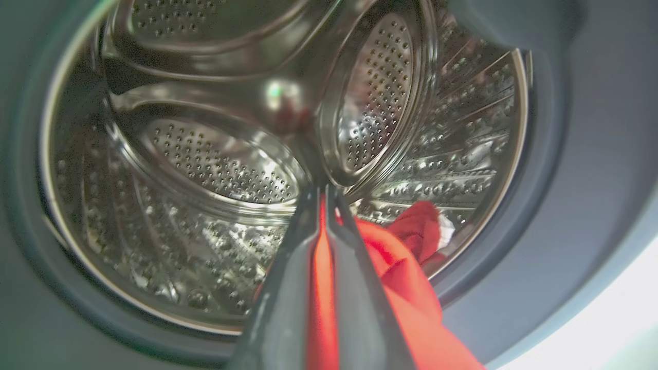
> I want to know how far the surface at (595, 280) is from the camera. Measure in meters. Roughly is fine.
0.16m.
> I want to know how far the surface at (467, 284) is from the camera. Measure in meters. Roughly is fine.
0.25m.
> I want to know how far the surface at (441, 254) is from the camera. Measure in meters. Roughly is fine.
0.29m.
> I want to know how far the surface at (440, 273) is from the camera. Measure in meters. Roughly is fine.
0.28m.
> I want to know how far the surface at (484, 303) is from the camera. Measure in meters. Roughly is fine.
0.22m.
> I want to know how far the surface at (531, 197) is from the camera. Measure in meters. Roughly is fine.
0.21m.
